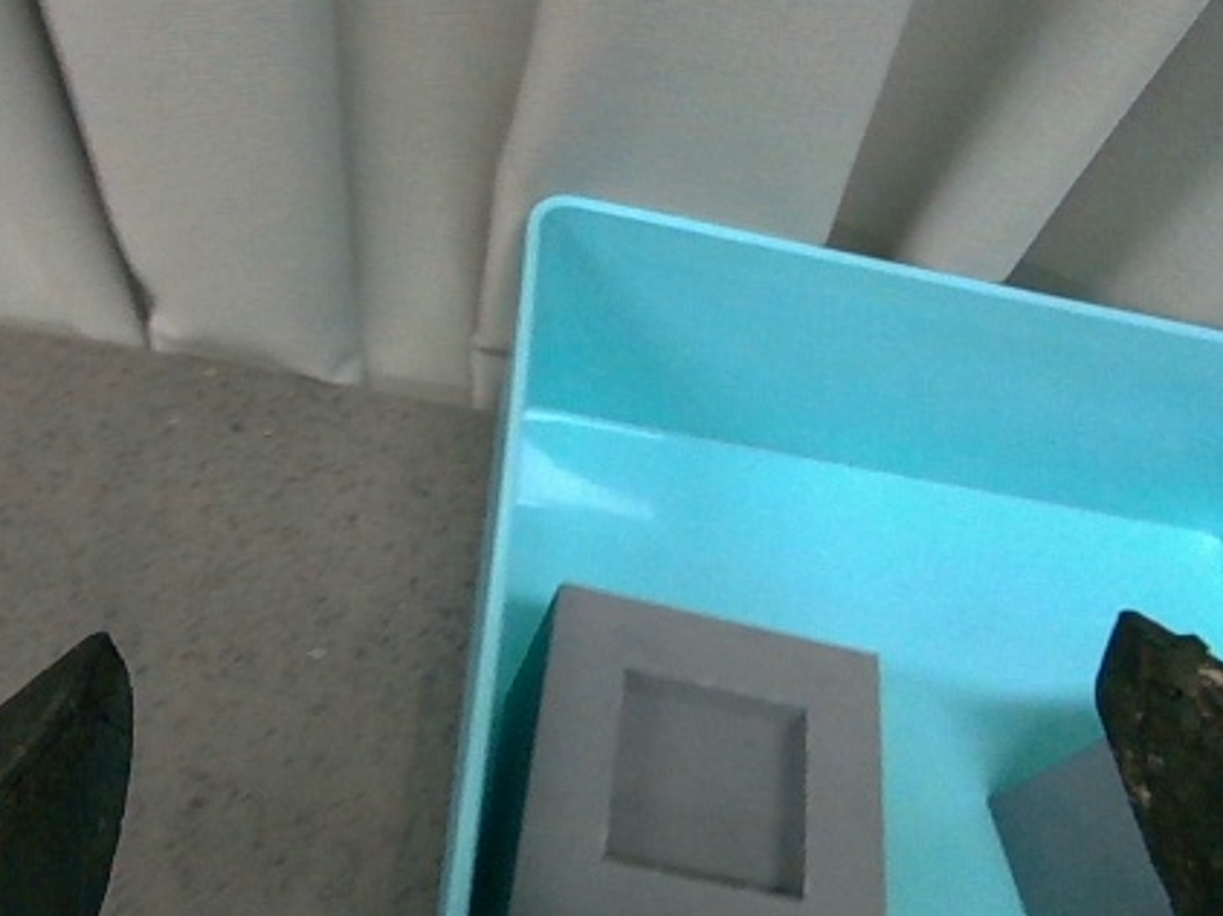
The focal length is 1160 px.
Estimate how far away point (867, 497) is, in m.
0.449
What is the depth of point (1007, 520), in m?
0.457
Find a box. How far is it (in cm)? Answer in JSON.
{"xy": [940, 473], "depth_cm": 45.4}
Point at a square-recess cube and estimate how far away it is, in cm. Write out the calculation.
Pixel: (696, 859)
Edge pixels: (527, 779), (882, 833)
Apparent span = √((882 - 527)² + (833 - 779)²) = 359 px
Real span ≈ 8.9 cm
Distance = focal length · real span / apparent span = 1160 · 8.9 / 359 = 28.8 cm
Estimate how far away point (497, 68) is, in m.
0.335
